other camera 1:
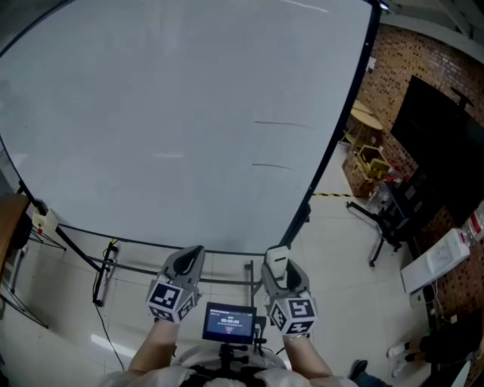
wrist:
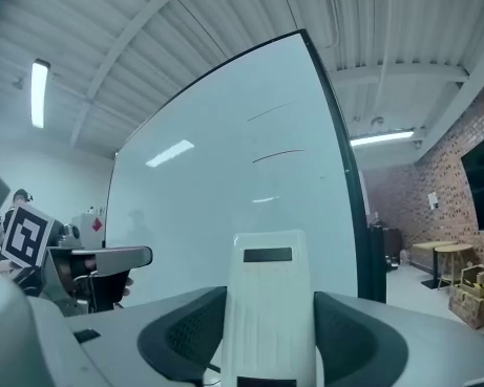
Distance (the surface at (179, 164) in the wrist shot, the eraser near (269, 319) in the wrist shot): 44 cm
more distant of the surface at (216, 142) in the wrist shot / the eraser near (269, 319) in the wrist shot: The surface at (216, 142) in the wrist shot
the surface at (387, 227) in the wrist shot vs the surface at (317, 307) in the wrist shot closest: The surface at (317, 307) in the wrist shot
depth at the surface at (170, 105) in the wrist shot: 57 cm
